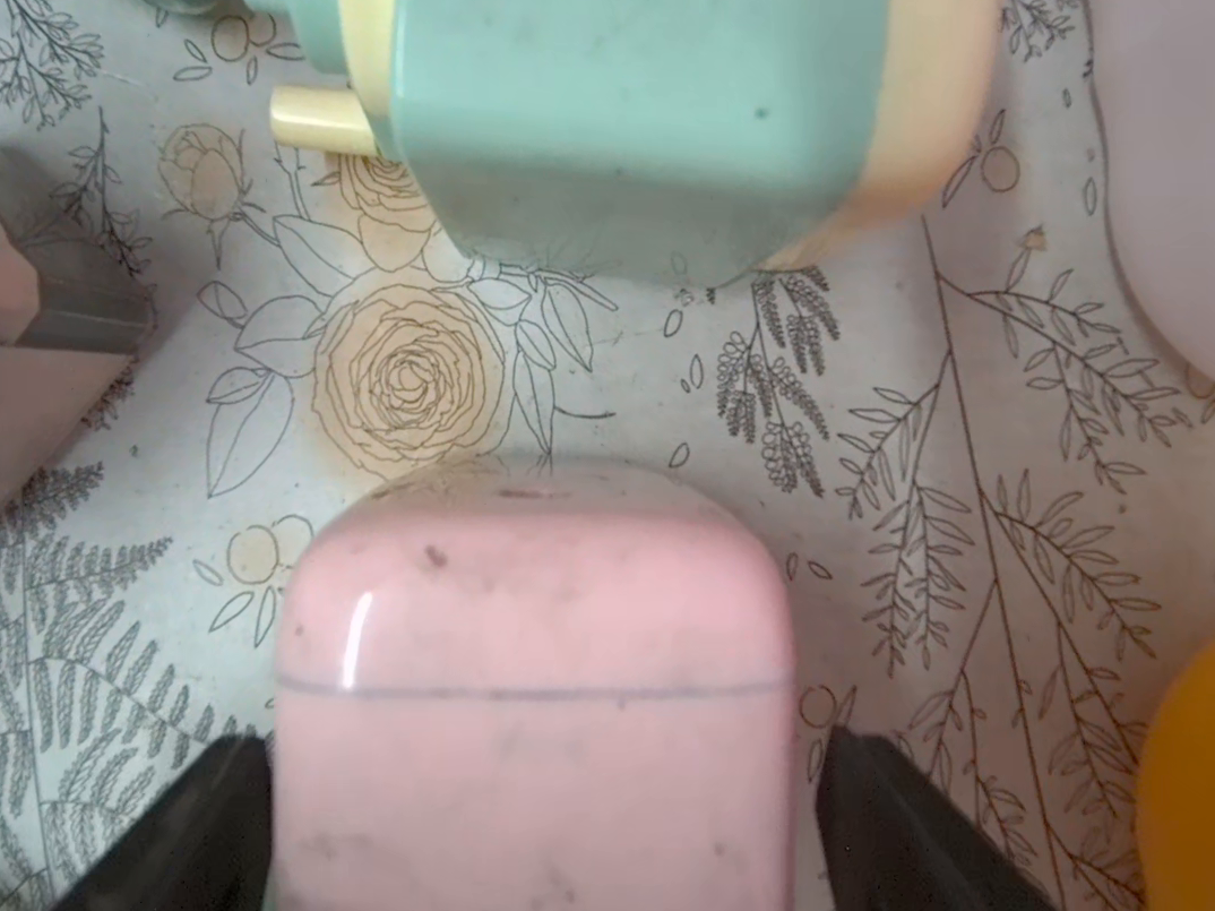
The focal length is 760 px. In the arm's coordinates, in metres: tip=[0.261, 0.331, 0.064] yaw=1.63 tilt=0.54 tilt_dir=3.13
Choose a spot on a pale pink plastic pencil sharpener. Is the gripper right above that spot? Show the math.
Pale pink plastic pencil sharpener: at (533, 628)
Spot straight below the gripper: (545, 789)
Gap right in the image ~ -0.003 m
Gap up in the image ~ 0.025 m
Image right, in the arm's axes = (cos(yaw), sin(yaw)) = (cos(1.63), sin(1.63)) = (-0.059, 0.998)
Image up, in the arm's axes = (-sin(yaw), cos(yaw)) = (-0.998, -0.059)
Move = gap right * image right + gap up * image up = -0.003 * (-0.059, 0.998) + 0.025 * (-0.998, -0.059) = (-0.025, -0.004) m
Target = tip + move = (0.261, 0.331) + (-0.025, -0.004) = (0.236, 0.327) m
Length of the move = sqrt((-0.025)**2 + (-0.004)**2) = 0.025 m
Lined up (within 0.02 m)? 0.025 >= 0.02, so no
